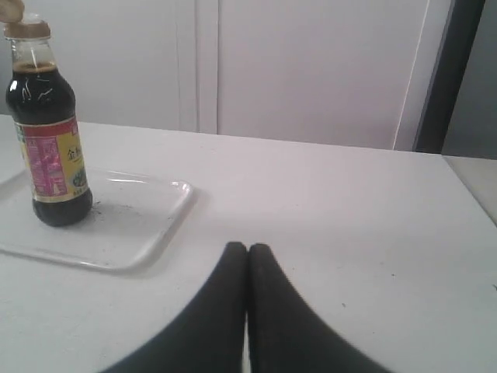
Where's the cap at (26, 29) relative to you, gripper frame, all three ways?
20.7 centimetres to the left, 6.9 centimetres up, 29.2 centimetres forward
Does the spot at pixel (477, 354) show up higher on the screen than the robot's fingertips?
No
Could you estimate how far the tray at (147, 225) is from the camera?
46.8 centimetres
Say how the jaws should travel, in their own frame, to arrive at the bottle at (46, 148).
21.0 centimetres to the left, 4.9 centimetres down, 29.5 centimetres forward
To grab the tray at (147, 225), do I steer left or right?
Left
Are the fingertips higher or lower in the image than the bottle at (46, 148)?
Lower
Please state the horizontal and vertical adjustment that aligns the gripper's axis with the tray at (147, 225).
11.7 centimetres to the left, 15.5 centimetres down
